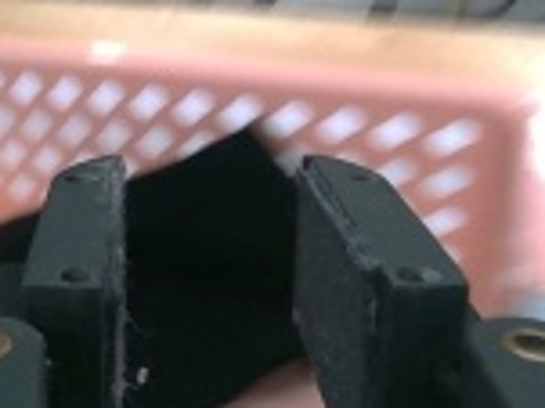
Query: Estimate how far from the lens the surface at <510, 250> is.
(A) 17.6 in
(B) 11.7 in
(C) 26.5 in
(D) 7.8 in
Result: D
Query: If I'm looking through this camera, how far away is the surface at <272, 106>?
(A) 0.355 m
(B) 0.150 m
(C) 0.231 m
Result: C
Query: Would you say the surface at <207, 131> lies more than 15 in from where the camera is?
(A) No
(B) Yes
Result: A
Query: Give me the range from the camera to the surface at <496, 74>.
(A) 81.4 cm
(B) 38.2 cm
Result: B
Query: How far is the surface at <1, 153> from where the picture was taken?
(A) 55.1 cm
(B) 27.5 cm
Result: B
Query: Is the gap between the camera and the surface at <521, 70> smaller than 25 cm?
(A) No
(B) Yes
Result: A
